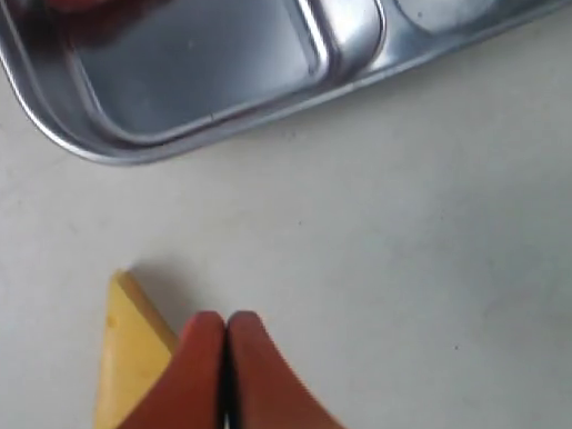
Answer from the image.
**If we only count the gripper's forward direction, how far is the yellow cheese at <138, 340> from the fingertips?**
Estimated 3.3 inches.

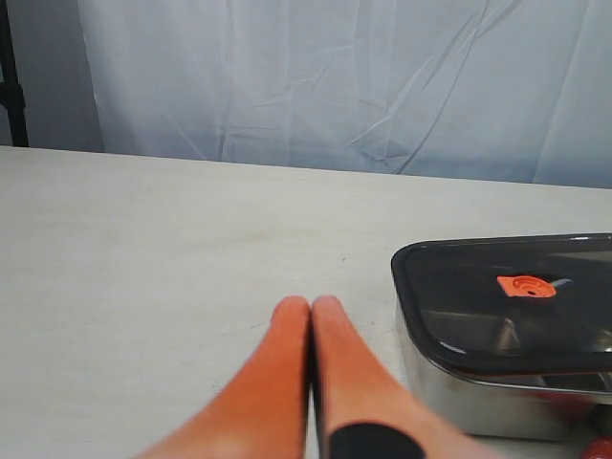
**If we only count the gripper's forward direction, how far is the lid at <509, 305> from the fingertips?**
Estimated 7.3 inches.

